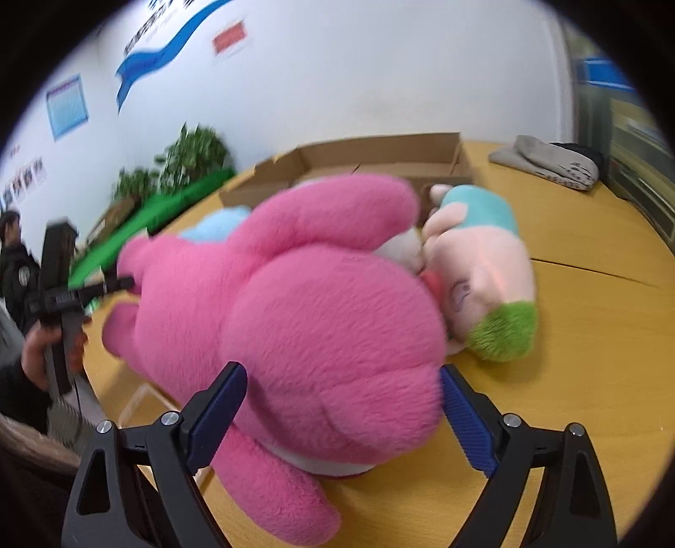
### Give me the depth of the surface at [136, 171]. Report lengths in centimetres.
166.7 centimetres

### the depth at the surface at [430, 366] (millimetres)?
109 millimetres

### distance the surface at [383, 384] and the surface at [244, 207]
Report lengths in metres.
0.426 metres

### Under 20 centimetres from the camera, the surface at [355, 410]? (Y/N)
Y

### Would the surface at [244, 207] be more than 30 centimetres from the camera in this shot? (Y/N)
Y

